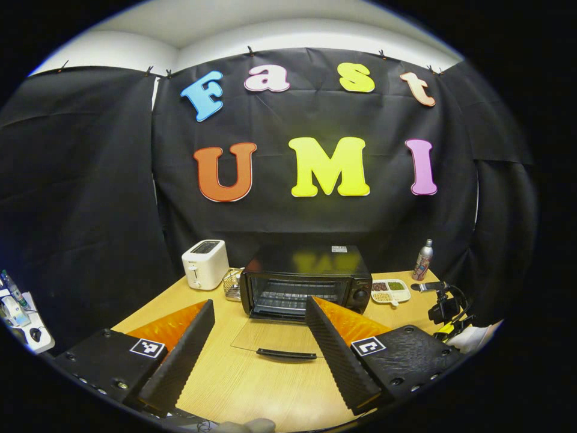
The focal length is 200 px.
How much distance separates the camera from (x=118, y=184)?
56.7 centimetres

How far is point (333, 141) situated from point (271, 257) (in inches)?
23.21

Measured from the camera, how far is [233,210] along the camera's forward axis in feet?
2.688

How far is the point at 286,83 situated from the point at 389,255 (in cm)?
101.5

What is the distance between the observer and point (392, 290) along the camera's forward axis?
54.8 cm

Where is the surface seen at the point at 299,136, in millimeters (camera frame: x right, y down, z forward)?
(57, -385, 751)

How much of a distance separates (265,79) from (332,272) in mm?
952

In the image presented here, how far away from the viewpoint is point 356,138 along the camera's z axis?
2.390ft

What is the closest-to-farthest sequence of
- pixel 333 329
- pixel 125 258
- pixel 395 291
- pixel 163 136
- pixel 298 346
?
pixel 333 329, pixel 298 346, pixel 395 291, pixel 125 258, pixel 163 136

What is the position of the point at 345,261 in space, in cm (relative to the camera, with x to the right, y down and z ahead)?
(15.4, 13.3, 48.4)

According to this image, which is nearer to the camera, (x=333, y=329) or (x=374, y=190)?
(x=333, y=329)

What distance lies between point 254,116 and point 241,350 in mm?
962

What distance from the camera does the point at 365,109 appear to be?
2.290 ft

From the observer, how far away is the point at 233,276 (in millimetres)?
630

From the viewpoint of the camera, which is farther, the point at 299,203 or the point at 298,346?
the point at 299,203

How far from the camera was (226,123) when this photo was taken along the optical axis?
753 millimetres

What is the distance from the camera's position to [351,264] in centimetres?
46.0

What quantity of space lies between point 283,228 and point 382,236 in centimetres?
44.4

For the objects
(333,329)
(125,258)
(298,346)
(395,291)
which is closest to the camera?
(333,329)

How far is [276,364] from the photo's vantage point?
1.027ft

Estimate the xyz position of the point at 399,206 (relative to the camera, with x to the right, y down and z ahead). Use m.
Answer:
(0.495, -0.051, 0.745)

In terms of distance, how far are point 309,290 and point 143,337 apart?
548mm

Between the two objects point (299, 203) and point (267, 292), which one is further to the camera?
point (299, 203)
